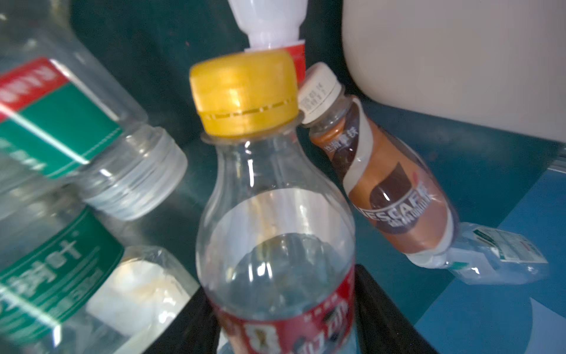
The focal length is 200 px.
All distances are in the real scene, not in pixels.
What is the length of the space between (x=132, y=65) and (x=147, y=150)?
0.049 m

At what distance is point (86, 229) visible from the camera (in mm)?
81

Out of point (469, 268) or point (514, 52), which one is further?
point (469, 268)

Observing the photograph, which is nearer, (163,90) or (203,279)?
(203,279)

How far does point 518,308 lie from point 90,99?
0.589m

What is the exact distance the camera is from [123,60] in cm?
9.6

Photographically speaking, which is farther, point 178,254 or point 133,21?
point 178,254

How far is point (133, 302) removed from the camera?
13.3 cm

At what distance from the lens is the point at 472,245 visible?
239 millimetres

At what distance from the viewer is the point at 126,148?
7.5 centimetres

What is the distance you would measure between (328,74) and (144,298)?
181 mm

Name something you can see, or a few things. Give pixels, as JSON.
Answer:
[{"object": "yellow-capped bottle", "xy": [275, 229]}]

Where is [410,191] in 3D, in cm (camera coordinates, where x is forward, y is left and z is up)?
(12.1, -7.7, -1.5)

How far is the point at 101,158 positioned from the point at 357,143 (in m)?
0.119

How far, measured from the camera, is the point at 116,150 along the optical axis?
0.073m

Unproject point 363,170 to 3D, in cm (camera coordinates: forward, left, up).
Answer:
(12.0, -4.8, -0.3)

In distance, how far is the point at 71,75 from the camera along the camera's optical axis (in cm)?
6.2

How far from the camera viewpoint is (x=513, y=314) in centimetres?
33.4
